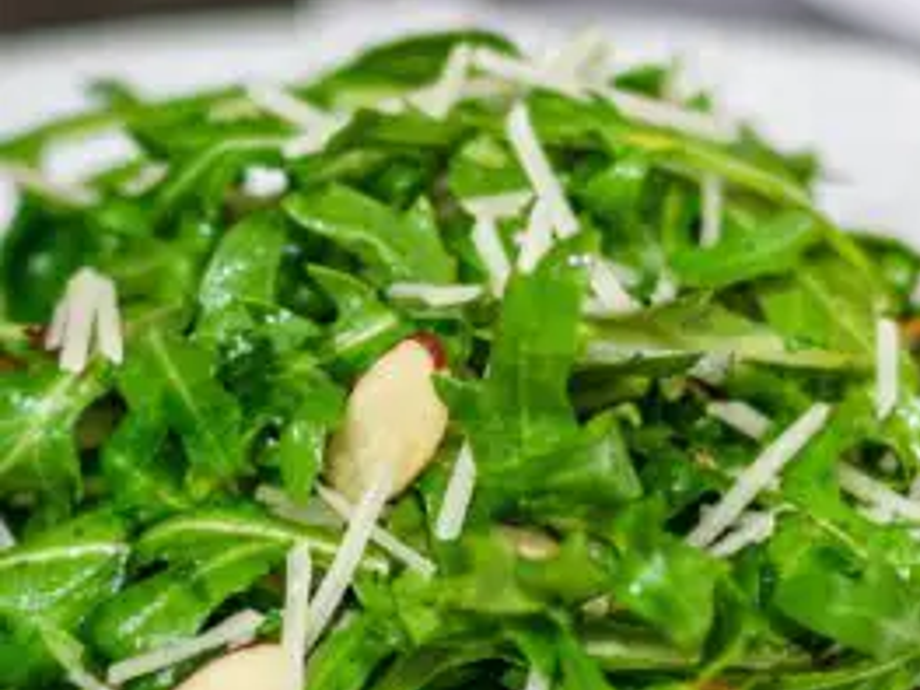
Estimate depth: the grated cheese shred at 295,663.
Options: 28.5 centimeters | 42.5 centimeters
42.5 centimeters
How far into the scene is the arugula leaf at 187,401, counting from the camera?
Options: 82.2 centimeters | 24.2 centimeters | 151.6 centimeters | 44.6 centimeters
44.6 centimeters
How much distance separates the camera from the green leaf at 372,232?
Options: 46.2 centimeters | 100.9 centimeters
46.2 centimeters
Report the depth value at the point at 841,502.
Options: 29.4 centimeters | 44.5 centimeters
44.5 centimeters
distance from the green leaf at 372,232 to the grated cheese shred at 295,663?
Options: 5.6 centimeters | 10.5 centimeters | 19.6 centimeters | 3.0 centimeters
5.6 centimeters
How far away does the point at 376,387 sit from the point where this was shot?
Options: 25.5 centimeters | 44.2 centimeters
44.2 centimeters
